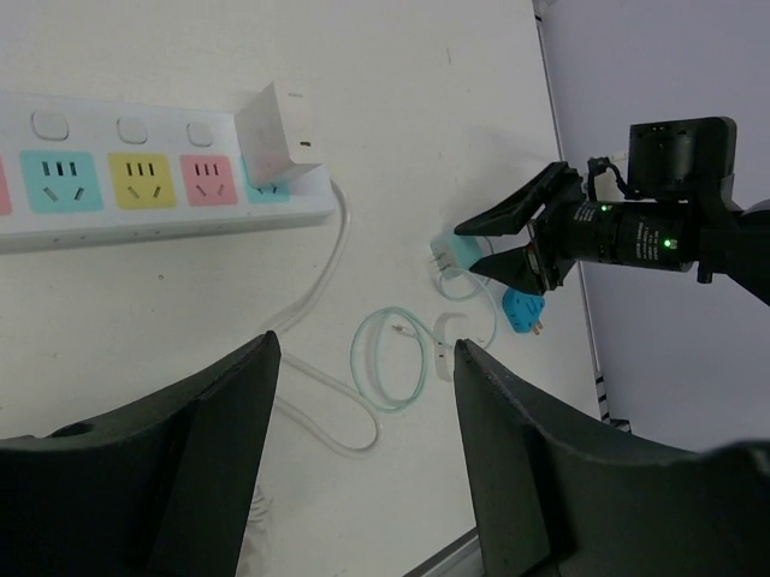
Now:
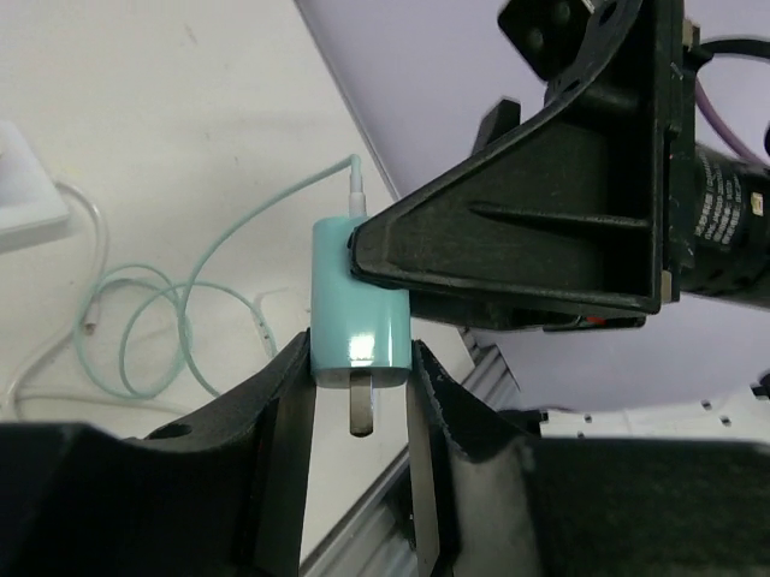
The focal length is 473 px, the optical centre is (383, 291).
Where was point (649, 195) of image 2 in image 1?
moved
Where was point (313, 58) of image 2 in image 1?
[541, 92]
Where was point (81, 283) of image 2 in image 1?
[322, 268]
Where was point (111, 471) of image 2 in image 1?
on the gripper
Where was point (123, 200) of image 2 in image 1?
[366, 201]
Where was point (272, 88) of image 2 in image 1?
[501, 117]
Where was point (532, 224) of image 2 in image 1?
moved
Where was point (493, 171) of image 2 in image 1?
moved
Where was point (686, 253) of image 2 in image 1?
moved
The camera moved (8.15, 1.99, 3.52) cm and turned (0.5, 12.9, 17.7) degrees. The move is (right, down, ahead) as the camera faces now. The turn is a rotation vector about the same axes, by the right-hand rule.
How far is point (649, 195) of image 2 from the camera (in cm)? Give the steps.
In image 1: it moved, so can't triangulate
Estimated depth ~ 13.0 cm
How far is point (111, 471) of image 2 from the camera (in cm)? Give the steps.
In image 1: it moves with the camera, so can't triangulate
Estimated depth ~ 3.2 cm
